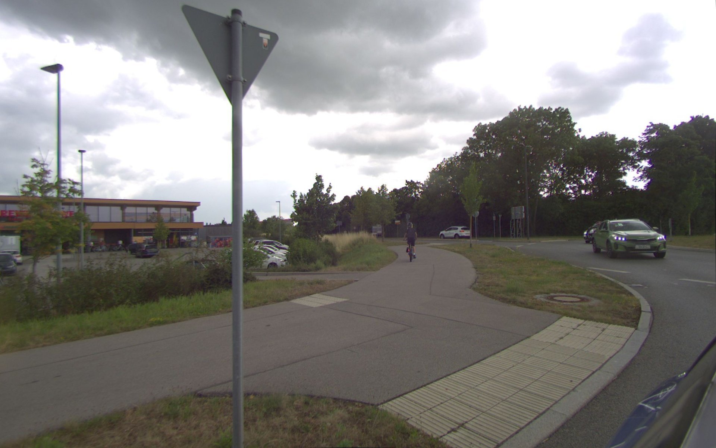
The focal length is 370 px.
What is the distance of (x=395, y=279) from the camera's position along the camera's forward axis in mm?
9973

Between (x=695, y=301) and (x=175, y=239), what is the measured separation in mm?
72381

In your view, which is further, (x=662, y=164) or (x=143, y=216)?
(x=143, y=216)

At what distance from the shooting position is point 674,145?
39.9m

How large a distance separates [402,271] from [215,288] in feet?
18.3

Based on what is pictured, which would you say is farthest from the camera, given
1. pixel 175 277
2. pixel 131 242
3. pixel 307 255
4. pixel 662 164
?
pixel 131 242

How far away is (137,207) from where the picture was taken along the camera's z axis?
64.8 meters

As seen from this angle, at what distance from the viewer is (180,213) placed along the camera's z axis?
69238 mm

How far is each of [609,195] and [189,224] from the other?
6227 cm

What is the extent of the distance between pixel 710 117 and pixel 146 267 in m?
61.6

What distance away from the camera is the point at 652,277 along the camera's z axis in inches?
379

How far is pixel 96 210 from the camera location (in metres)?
61.0

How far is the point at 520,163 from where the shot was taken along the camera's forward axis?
1817 inches

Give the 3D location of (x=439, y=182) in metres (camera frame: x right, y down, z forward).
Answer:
(15.14, -6.38, 65.38)

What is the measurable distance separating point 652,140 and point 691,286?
4350 cm

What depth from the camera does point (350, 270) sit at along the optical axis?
41.8 ft

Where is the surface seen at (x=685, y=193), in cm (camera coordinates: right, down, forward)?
(3176, -244, 3532)

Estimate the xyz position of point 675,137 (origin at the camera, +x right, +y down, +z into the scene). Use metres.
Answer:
(34.87, -8.52, 40.03)

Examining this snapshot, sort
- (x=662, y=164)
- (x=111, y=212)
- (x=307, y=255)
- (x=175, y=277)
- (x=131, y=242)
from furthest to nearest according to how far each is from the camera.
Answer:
(x=111, y=212)
(x=131, y=242)
(x=662, y=164)
(x=307, y=255)
(x=175, y=277)

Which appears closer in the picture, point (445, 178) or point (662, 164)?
point (662, 164)

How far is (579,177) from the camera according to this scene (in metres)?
52.2

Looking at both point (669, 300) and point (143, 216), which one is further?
point (143, 216)

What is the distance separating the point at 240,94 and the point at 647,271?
12609 mm
